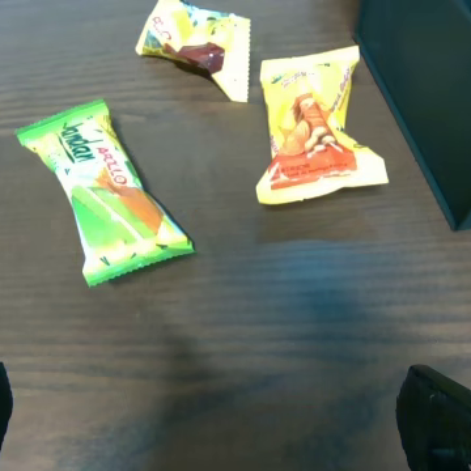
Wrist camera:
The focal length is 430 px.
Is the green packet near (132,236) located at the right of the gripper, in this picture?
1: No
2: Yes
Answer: 1
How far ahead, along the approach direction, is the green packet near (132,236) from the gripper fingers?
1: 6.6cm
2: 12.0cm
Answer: 2
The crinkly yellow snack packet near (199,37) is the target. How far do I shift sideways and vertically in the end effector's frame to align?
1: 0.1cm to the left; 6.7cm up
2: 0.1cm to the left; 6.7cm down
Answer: 1
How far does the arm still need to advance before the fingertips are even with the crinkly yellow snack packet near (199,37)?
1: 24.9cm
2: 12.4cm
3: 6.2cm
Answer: 1
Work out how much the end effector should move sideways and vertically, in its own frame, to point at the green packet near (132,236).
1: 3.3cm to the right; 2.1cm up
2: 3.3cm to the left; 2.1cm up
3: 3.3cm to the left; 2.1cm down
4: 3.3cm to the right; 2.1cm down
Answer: 3
